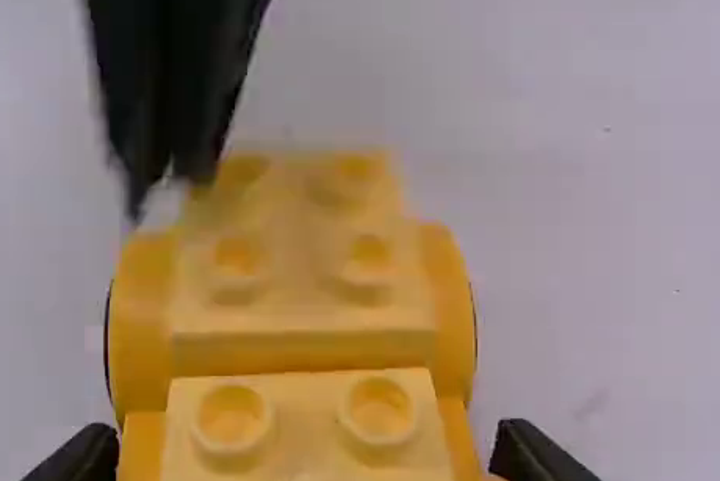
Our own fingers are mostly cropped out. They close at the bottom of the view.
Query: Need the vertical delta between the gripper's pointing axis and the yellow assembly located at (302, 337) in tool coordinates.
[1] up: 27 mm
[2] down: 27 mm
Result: 1
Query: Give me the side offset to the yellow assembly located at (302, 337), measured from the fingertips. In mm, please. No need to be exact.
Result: left: 2 mm
